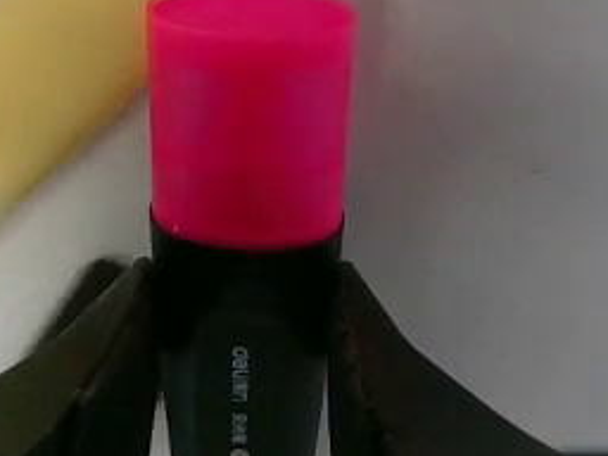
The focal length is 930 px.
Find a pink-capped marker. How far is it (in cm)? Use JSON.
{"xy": [250, 62], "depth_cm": 11.1}
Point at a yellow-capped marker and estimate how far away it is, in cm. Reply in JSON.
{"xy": [39, 70], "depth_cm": 12.8}
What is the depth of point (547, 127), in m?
0.141
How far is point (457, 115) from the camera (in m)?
0.142
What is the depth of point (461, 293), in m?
0.160
